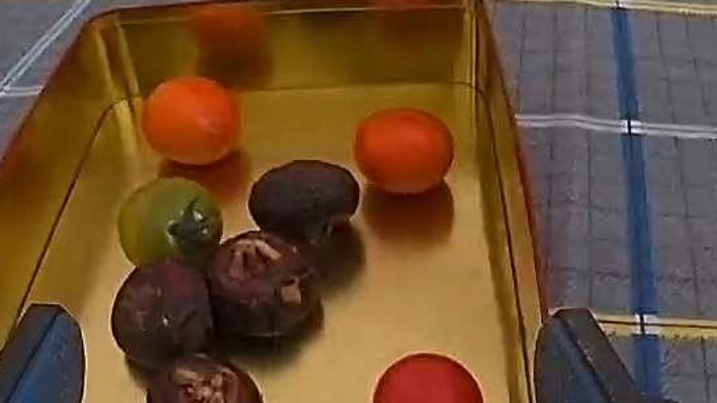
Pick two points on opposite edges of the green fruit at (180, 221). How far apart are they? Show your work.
Actual span: about 3.6 cm
Opposite edges: (118, 220), (222, 222)
Span in pixels = sqrt((222 - 118)^2 + (222 - 220)^2) = 104 px
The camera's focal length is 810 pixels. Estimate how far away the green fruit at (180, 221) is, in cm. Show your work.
Depth = focal length * actual span / span in pixels = 810 * 3.6 / 104 = 28.0 cm
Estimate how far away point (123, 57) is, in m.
0.37
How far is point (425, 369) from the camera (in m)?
0.21
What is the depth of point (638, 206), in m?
0.29
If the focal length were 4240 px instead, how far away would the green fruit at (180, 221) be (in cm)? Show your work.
Depth = focal length * actual span / span in pixels = 4240 * 3.6 / 104 = 146.8 cm
